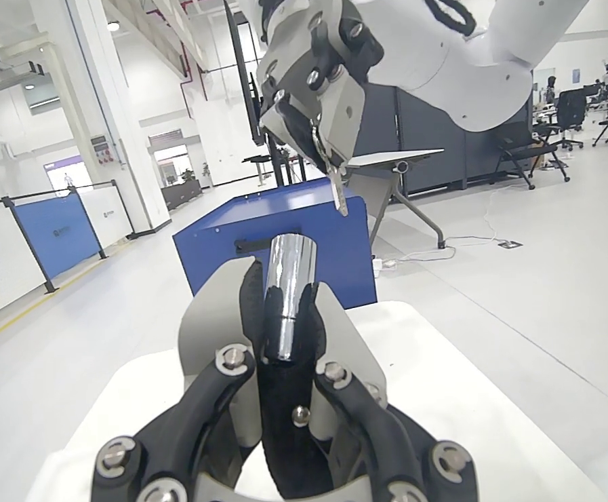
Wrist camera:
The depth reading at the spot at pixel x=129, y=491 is 6 cm.
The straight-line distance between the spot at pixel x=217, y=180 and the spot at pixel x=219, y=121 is 127 cm.
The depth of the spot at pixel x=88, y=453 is 35 cm.
